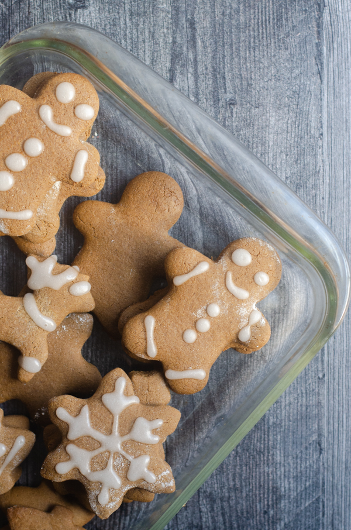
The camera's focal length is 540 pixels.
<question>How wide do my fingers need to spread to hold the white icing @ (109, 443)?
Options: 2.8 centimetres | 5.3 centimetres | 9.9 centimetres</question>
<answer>5.3 centimetres</answer>
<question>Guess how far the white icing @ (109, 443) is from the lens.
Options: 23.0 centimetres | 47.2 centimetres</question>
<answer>23.0 centimetres</answer>
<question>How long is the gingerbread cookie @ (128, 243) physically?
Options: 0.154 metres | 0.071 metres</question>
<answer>0.071 metres</answer>
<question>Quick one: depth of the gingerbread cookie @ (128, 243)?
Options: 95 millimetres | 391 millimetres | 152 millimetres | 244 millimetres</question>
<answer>244 millimetres</answer>
